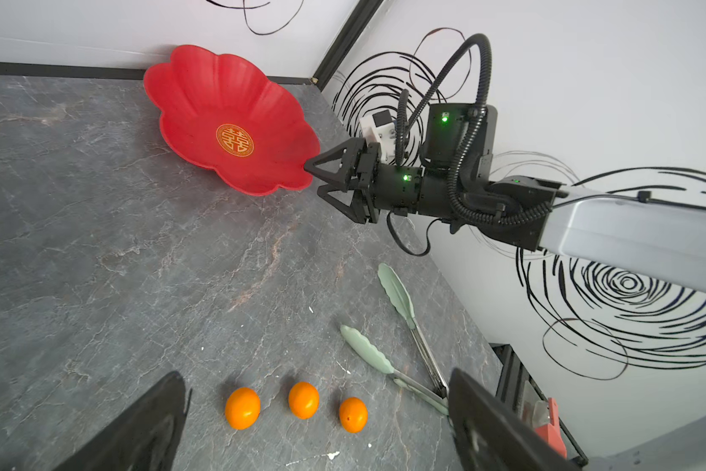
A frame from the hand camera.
Input: If the red flower-shaped fruit bowl at column 234, row 127 must end up exactly halfway across the photo, which way does it travel, left or right?
[A] left
[B] right
Output: B
Input: If something struck the red flower-shaped fruit bowl at column 234, row 127 on its left as seen in the photo, would the red flower-shaped fruit bowl at column 234, row 127 move toward the middle or the edge of the frame?
[A] the middle
[B] the edge
Output: A
